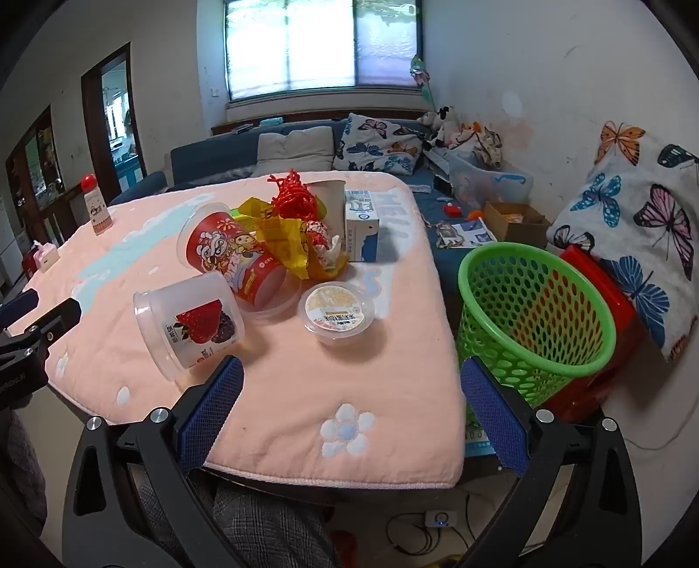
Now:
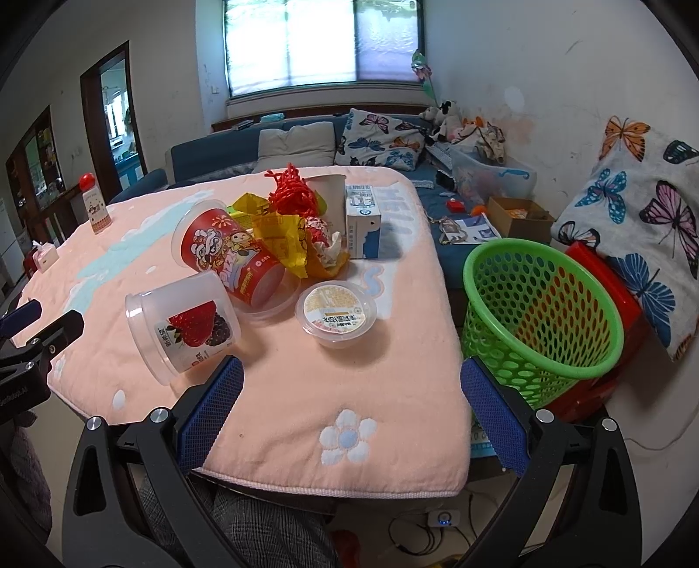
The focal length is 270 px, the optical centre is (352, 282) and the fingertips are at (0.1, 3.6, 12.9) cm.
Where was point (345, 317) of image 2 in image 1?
[344, 316]
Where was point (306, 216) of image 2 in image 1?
[308, 220]
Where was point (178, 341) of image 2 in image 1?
[185, 338]
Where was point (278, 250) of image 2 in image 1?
[280, 252]
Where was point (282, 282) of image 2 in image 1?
[284, 283]
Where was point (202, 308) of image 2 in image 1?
[208, 306]
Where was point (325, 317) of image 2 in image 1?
[326, 316]
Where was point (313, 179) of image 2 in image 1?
[314, 184]
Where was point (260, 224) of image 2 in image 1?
[263, 227]
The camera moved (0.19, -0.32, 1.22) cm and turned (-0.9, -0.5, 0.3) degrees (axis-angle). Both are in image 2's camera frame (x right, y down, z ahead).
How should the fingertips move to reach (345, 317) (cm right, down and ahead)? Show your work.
In image 1: (344, 316)
Lens distortion: small
With the camera's turn undone = (344, 316) rotated by (0.9, 0.5, -0.3) degrees = (347, 312)
Shift in y = 312 - 317 = -5 px, too small to triangulate
Depth by eye ≈ 23.1 cm
Right of the camera = (x - centre x) · depth / focal length = (345 - 352) · 23.1 / 270 = -0.6 cm
Down from the camera = (y - centre y) · depth / focal length = (317 - 282) · 23.1 / 270 = 3.0 cm
From the fingertips = (right, down, depth) - fingertips = (-0.6, 3.0, 23.1) - (0.1, 3.6, 12.9) = (-0.7, -0.6, 10.2) cm
Between the fingers? no
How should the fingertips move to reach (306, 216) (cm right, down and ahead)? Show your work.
In image 1: (308, 220)
Lens distortion: small
With the camera's turn undone = (308, 220) rotated by (0.9, 0.5, -0.3) degrees = (310, 216)
Shift in x = 310 - 306 = 4 px, too small to triangulate
Depth by eye ≈ 30.1 cm
Right of the camera ≈ -5.2 cm
Down from the camera ≈ -7.5 cm
From the fingertips = (right, down, depth) - fingertips = (-5.2, -7.5, 30.1) - (0.1, 3.6, 12.9) = (-5.3, -11.1, 17.2) cm
Between the fingers? no
